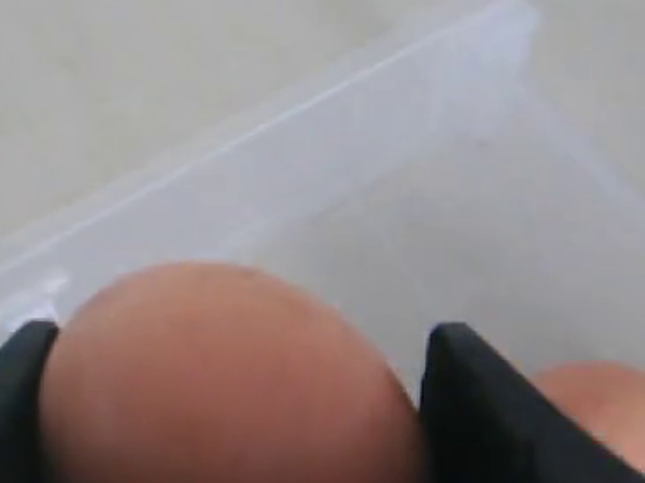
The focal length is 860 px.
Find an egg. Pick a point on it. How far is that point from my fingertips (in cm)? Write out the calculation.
Where the fingertips would meet: at (248, 384), depth ~ 12.0 cm
Egg: at (238, 446), depth ~ 8.4 cm
Ahead = object depth - fingertip depth = 8.4 - 12.0 = -3.6 cm
Right of the fingertips ~ -0.1 cm
Down from the fingertips ~ -0.4 cm
Distance = sqrt(ahead**2 + right**2 + down**2) = sqrt((-3.6)**2 + (-0.1)**2 + (-0.4)**2) = 3.6 cm
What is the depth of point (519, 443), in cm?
8.3
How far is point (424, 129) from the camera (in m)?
0.311
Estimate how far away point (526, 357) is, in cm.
27.6
